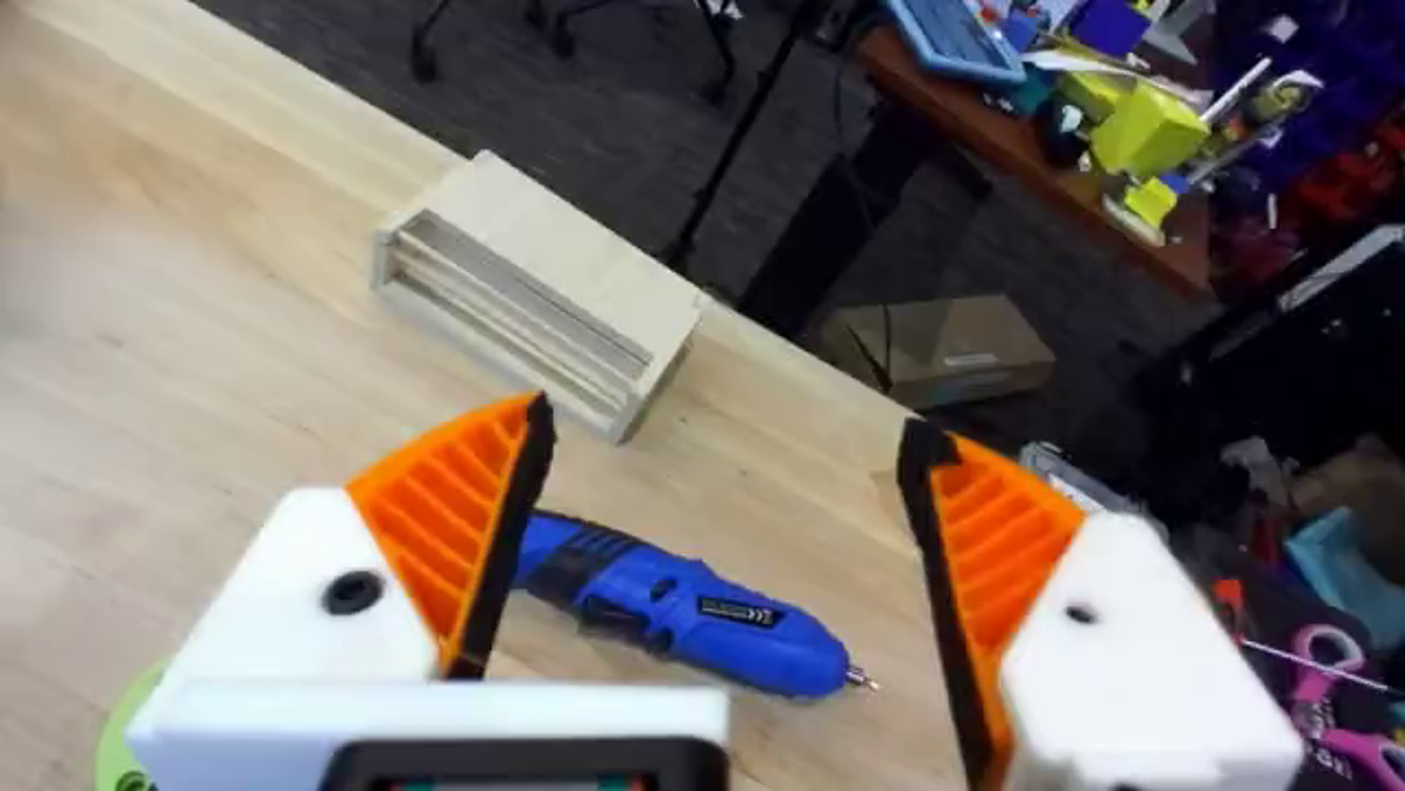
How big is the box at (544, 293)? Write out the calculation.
Real size ≈ 18.7 cm
Opposite edges: (407, 206), (672, 375)
Size in the image = √((672 − 407)² + (375 − 206)²) = 314 px
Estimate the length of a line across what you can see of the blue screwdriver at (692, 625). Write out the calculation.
Real size ≈ 4.9 cm
Opposite edges: (679, 661), (713, 571)
Size in the image = √((713 − 679)² + (661 − 571)²) = 96 px
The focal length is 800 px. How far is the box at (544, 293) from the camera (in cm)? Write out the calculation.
Distance from the camera = focal length × real size ÷ size in the image = 800 × 18.7 ÷ 314 = 47.6 cm
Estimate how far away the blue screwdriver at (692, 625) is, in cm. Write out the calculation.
Distance from the camera = focal length × real size ÷ size in the image = 800 × 4.9 ÷ 96 = 40.8 cm
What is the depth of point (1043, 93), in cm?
136.1
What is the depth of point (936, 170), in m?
2.79
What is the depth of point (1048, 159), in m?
1.28
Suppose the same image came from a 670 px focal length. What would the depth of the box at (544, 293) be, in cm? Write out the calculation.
Distance from the camera = focal length × real size ÷ size in the image = 670 × 18.7 ÷ 314 = 39.9 cm
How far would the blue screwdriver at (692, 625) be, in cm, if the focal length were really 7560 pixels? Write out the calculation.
Distance from the camera = focal length × real size ÷ size in the image = 7560 × 4.9 ÷ 96 = 385.9 cm
